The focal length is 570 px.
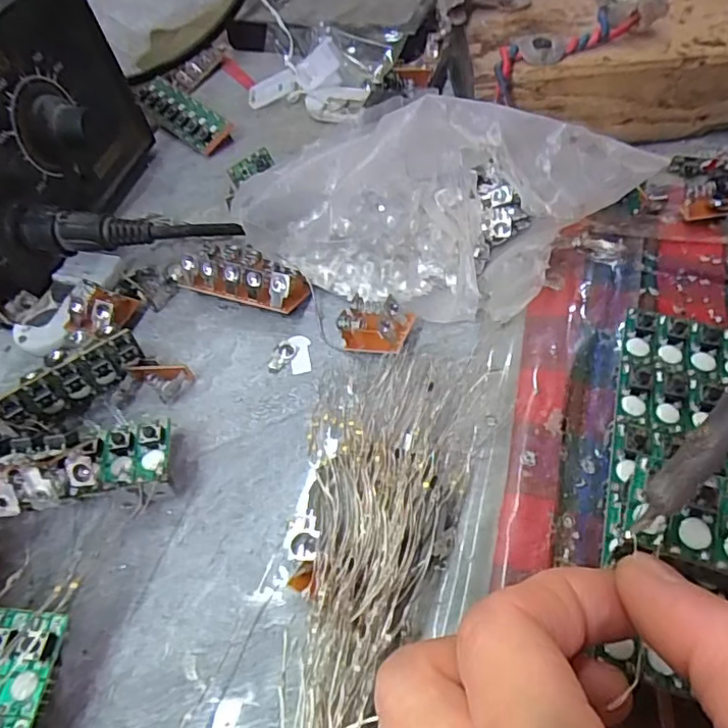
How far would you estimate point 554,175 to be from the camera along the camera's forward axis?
197 mm

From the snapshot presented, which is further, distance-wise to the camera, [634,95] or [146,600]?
[634,95]

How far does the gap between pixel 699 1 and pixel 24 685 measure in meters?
0.37

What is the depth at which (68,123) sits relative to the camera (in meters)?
0.22

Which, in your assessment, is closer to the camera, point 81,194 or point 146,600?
point 146,600

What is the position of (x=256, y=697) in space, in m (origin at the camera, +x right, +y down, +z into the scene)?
(-0.027, 0.083, 0.143)

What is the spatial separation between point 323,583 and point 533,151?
0.15 meters

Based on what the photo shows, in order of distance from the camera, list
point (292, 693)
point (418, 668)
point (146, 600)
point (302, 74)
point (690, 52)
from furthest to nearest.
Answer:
1. point (302, 74)
2. point (690, 52)
3. point (146, 600)
4. point (292, 693)
5. point (418, 668)

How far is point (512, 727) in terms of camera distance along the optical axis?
3.23 inches

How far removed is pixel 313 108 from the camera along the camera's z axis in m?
0.30

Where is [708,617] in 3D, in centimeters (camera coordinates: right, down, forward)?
(6.0, 4.4, 10.0)

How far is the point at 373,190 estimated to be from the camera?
243 mm

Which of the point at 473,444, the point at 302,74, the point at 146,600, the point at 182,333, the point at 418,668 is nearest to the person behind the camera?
the point at 418,668

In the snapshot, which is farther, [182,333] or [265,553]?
[182,333]

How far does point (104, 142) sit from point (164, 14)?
0.384 ft

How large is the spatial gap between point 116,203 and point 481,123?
17.0cm

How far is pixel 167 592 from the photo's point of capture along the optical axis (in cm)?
15.9

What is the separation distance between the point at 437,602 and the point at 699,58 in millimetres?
245

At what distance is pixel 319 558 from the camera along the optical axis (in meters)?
0.15

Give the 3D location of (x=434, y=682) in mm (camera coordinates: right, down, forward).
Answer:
(13, 58, 104)

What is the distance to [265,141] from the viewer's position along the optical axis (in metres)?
0.30

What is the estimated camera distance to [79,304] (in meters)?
0.21

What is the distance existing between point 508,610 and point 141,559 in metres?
0.11
